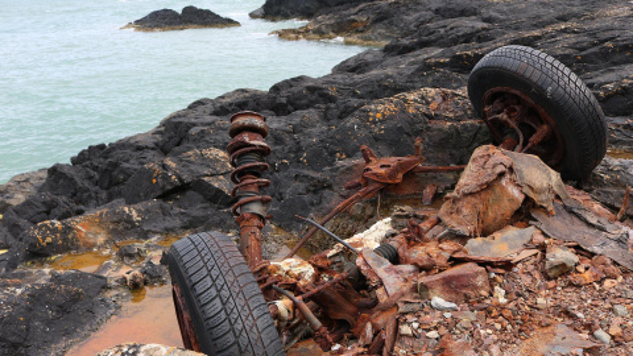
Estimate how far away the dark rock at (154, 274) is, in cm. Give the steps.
Edges: (140, 271), (167, 271)
Real size ≈ 27.1 cm
Apparent size = 167 − 140 = 27 px
Focal length ≈ 460 px
Depth = focal length × real size / apparent size = 460 × 27.1 / 27 = 461.7 cm
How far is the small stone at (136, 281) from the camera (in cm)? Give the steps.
Edges: (125, 280), (145, 280)
Real size ≈ 19.2 cm
Apparent size = 145 − 125 = 20 px
Depth = focal length × real size / apparent size = 460 × 19.2 / 20 = 441.6 cm
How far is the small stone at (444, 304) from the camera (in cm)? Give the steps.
Edges: (431, 299), (457, 309)
Real size ≈ 15.4 cm
Apparent size = √((457 − 431)² + (309 − 299)²) = 28 px
Depth = focal length × real size / apparent size = 460 × 15.4 / 28 = 253.0 cm
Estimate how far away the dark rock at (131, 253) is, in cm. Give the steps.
Edges: (116, 253), (147, 253)
Real size ≈ 33.6 cm
Apparent size = 147 − 116 = 31 px
Depth = focal length × real size / apparent size = 460 × 33.6 / 31 = 498.6 cm
